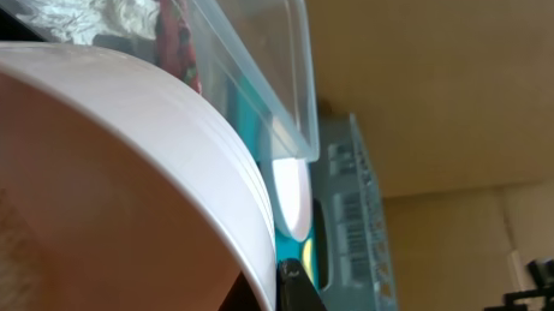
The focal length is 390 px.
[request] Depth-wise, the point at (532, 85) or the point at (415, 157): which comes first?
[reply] The point at (532, 85)
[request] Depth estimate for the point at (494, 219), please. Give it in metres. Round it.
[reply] Approximately 1.23 meters
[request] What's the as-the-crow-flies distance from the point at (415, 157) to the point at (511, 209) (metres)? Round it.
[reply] Approximately 0.45 meters
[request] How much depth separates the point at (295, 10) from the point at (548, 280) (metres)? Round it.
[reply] Approximately 0.23 meters
